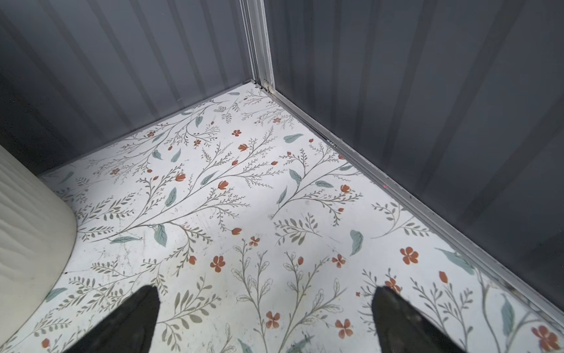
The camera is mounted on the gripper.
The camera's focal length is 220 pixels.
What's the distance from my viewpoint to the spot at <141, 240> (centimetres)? 26.8 cm
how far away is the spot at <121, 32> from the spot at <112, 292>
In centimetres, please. 37.9 cm
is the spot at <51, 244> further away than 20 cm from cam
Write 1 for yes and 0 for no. 1
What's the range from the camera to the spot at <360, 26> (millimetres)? 266 mm
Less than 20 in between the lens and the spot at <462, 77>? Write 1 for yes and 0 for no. 1
